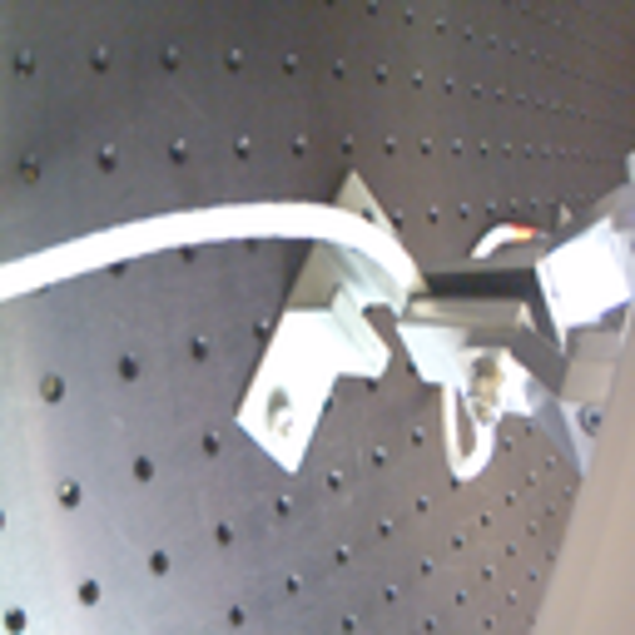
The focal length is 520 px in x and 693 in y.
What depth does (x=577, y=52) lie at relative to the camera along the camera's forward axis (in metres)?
0.357

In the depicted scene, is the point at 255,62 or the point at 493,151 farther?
the point at 493,151

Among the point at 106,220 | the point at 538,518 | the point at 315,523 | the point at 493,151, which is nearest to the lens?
the point at 106,220

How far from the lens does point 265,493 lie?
18.4cm

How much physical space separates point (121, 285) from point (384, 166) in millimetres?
121

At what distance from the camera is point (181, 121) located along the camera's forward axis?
16.7 centimetres

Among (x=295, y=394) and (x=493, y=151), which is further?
(x=493, y=151)

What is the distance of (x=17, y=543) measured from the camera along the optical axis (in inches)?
5.23

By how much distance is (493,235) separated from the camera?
0.267 m

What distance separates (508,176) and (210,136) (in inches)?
7.30

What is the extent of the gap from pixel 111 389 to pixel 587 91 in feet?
1.258

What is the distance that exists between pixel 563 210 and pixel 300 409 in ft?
0.756

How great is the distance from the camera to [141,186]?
15.9cm

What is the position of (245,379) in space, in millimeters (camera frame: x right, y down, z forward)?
(-24, 17, 180)

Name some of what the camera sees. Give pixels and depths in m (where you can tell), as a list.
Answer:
- fixture (324, 349): 0.192 m
- cable (151, 235)

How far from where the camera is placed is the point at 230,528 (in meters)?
0.176

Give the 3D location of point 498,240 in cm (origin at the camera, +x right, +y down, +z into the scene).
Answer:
(10.1, -3.1, 27.1)

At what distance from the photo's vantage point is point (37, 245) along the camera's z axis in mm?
139
